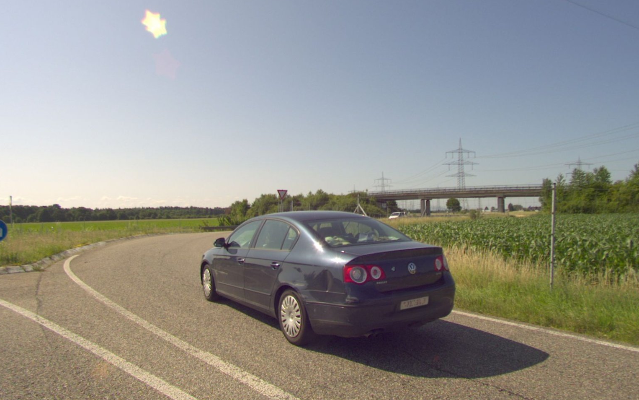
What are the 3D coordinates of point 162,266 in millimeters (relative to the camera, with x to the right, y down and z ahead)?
(-4348, 1778, 11296)

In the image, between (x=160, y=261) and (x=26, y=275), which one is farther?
(x=160, y=261)

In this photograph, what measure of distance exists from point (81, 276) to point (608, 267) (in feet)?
41.5

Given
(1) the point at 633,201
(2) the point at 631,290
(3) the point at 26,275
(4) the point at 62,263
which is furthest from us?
(1) the point at 633,201

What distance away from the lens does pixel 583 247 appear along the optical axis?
471 inches

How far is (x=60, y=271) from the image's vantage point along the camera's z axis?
34.1 ft

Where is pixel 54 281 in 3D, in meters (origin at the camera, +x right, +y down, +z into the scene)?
(-5.80, 1.72, 8.83)

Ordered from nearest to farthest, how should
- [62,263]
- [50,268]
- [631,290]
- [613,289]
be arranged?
[613,289] → [631,290] → [50,268] → [62,263]

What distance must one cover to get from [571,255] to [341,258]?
8.92 metres

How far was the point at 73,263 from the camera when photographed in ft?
39.4

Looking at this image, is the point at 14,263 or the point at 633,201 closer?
the point at 14,263

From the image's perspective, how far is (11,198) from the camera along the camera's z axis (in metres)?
23.5

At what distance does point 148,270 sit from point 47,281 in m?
2.24

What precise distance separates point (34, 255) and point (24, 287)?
162 inches

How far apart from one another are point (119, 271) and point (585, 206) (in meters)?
89.7

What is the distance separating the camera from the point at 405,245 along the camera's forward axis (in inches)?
157

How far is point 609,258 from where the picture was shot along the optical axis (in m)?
10.8

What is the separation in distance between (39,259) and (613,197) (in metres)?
95.2

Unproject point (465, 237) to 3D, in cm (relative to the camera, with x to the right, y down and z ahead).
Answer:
(153, 38, 446)

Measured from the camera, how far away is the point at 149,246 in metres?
18.5

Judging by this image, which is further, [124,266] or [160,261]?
[160,261]

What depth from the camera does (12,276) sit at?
9.38 m

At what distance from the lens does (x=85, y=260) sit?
13.0m
